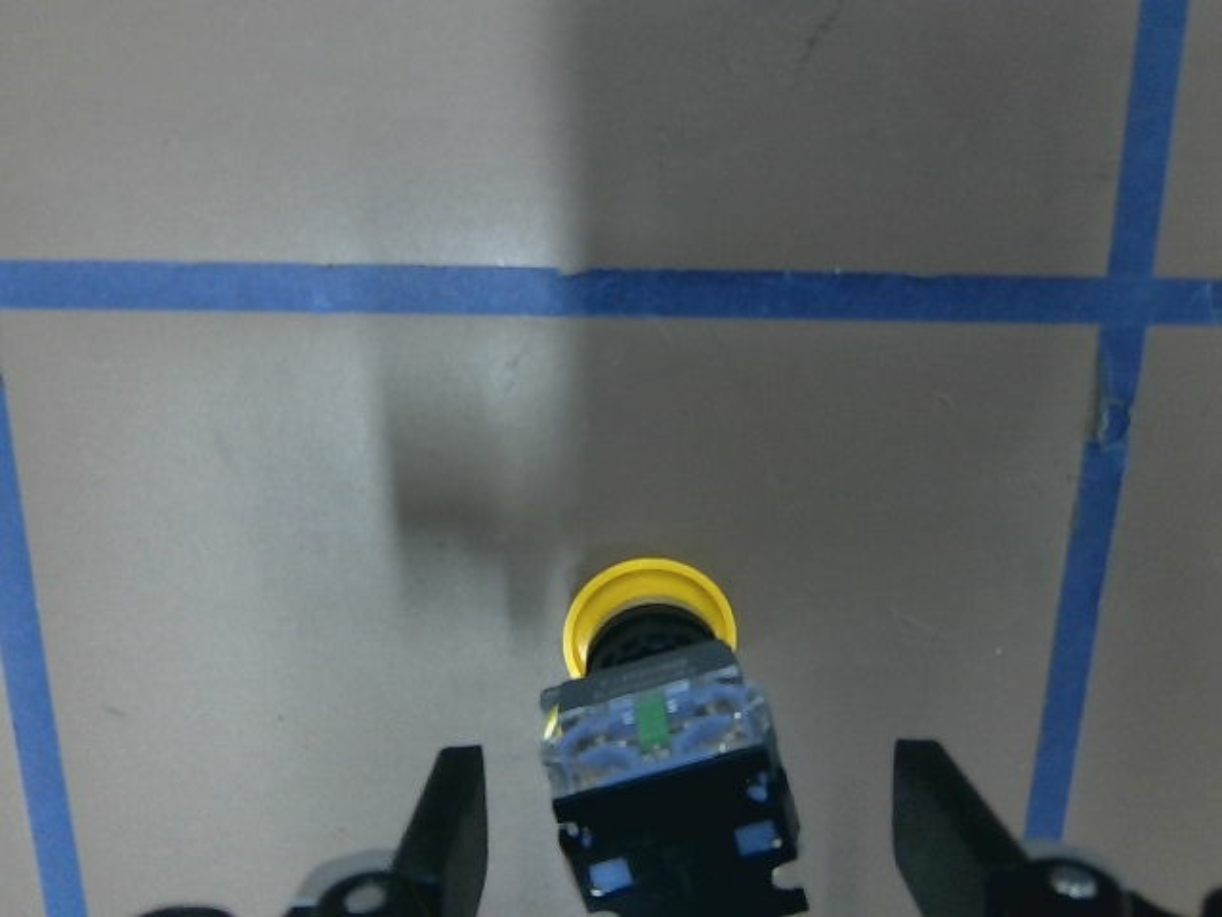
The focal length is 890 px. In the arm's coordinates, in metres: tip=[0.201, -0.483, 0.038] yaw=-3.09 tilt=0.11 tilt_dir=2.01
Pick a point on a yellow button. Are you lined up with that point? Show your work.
Yellow button: pixel (650, 726)
Spot straight below the gripper: (684, 779)
Gap right in the picture ≈ -0.007 m
Gap up in the picture ≈ 0.019 m
Picture right, in the arm's axes = (cos(yaw), sin(yaw)) = (cos(-3.09), sin(-3.09)) = (-0.999, -0.052)
Picture up, in the arm's axes = (-sin(yaw), cos(yaw)) = (0.052, -0.999)
Move = gap right * picture right + gap up * picture up = -0.007 * (-0.999, -0.052) + 0.019 * (0.052, -0.999) = (0.008, -0.019) m
Target = tip + move = (0.201, -0.483) + (0.008, -0.019) = (0.209, -0.502) m
Distance to move = sqrt(0.008^2 + (-0.019)^2) = 0.021 m
Lined up (within 0.02 m)? 0.021 >= 0.02, so no
